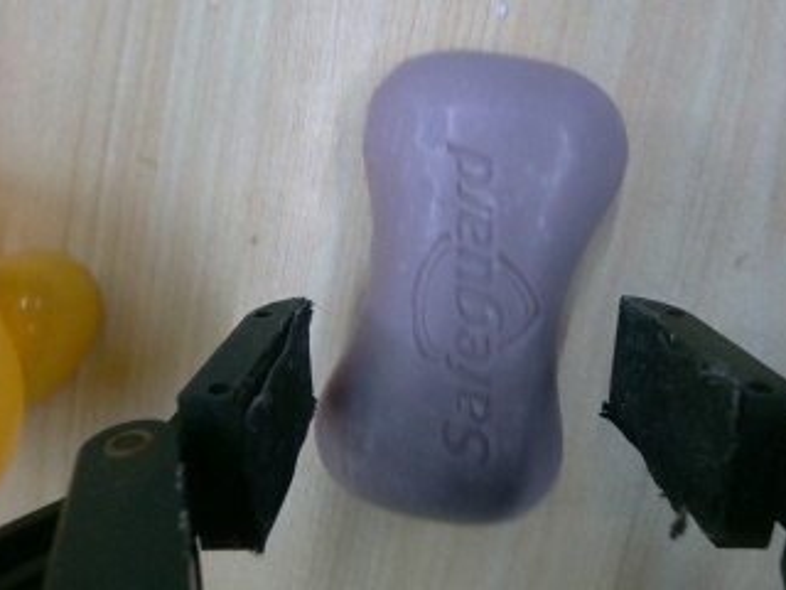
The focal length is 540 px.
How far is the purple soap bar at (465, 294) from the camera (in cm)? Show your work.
Physical span ≈ 9.0 cm
Opposite edges: (421, 515), (513, 57)
Span in pixels = √((513 − 421)² + (515 − 57)²) = 467 px
Distance = focal length × physical span ÷ span in pixels = 540 × 9.0 ÷ 467 = 10.4 cm
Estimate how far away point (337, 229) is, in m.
0.128
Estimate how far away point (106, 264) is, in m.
0.132
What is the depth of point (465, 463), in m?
0.100
